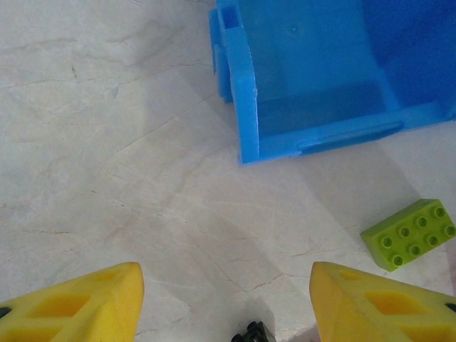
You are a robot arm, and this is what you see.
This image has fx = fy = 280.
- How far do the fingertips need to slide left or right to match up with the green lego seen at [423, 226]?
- right: 0.156 meters
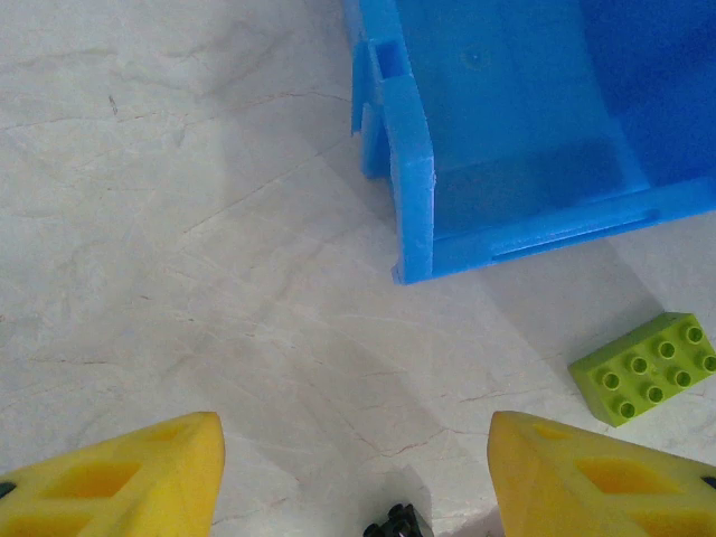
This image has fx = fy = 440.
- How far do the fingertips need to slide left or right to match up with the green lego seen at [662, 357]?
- right: 0.153 meters
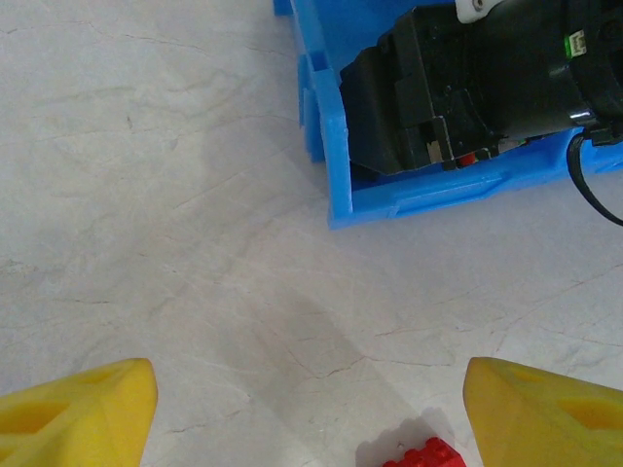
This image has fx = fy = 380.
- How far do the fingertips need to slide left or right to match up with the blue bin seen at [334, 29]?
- right: 0.024 meters
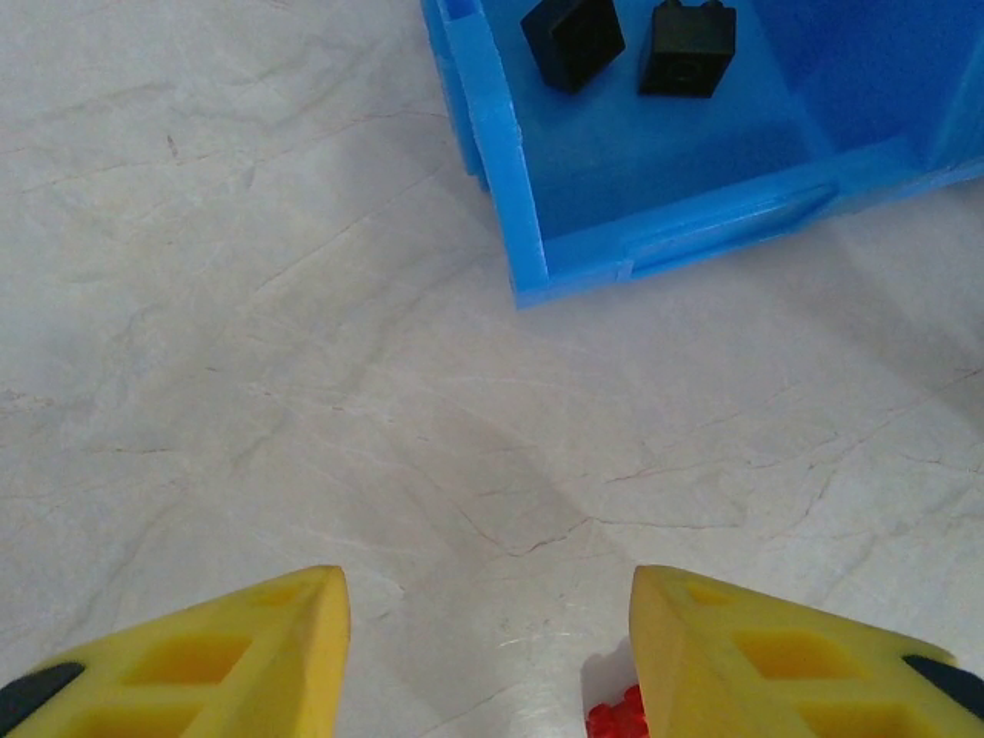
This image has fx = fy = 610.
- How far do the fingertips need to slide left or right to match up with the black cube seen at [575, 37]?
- right: 0.037 meters
